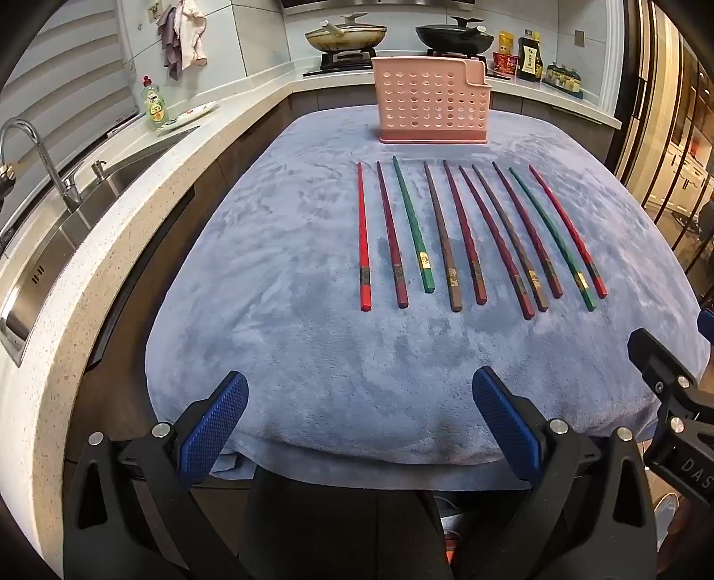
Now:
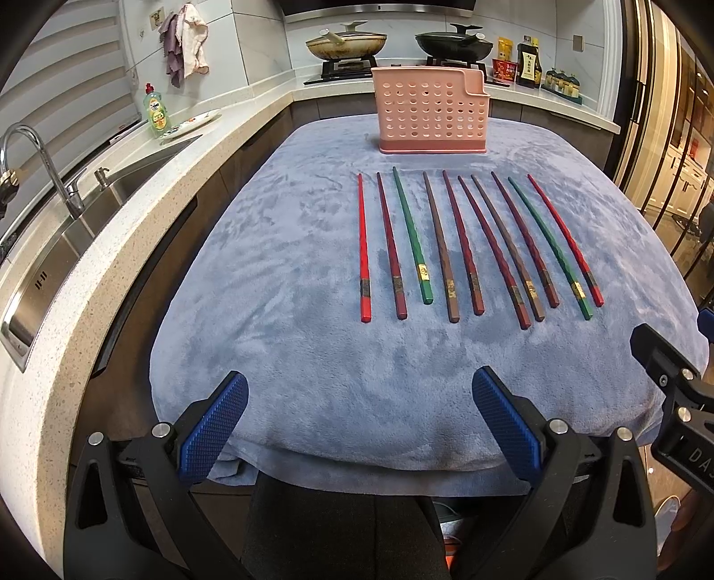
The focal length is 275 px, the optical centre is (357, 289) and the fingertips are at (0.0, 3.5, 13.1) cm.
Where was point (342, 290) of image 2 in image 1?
[341, 278]
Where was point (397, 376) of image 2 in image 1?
[399, 366]
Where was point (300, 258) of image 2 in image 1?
[300, 246]
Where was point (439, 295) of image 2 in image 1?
[441, 284]
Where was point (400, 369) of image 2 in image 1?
[401, 359]
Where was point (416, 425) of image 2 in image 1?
[419, 417]
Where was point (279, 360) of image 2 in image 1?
[277, 350]
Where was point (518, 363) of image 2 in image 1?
[523, 354]
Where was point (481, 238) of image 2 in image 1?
[483, 228]
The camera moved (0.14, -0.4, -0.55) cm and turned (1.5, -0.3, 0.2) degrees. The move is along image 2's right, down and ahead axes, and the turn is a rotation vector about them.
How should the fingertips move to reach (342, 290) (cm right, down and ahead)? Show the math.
In image 1: (341, 278)
Lens distortion: small
Corrected for the turn = (341, 278) rotated by (-1.5, 0.3, -0.2) degrees = (342, 285)
Shift in y = 285 − 290 = -5 px, too small to triangulate
Depth ≈ 23.3 cm
Right of the camera = (x − centre x) × depth ÷ focal length = (342 − 357) × 23.3 ÷ 275 = -1.3 cm
Down from the camera = (y − centre y) × depth ÷ focal length = (290 − 289) × 23.3 ÷ 275 = 0.1 cm
From the fingertips = (right, down, depth) − fingertips = (-1.3, 0.1, 23.3) − (0.0, 3.5, 13.1) = (-1.3, -3.4, 10.2) cm
Is that point where the fingertips would close? no
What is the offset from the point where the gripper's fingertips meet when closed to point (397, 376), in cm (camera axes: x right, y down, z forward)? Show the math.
In image 1: (399, 366)
Lens distortion: small
Corrected for the turn = (399, 366) rotated by (-1.5, 0.3, -0.2) degrees = (401, 374)
Shift in x = 401 − 397 = 4 px, too small to triangulate
Depth ≈ 17.9 cm
Right of the camera ≈ 2.7 cm
Down from the camera ≈ 5.9 cm
From the fingertips = (right, down, depth) − fingertips = (2.7, 5.9, 17.9) − (0.0, 3.5, 13.1) = (2.7, 2.4, 4.8) cm
Is that point where the fingertips would close? no
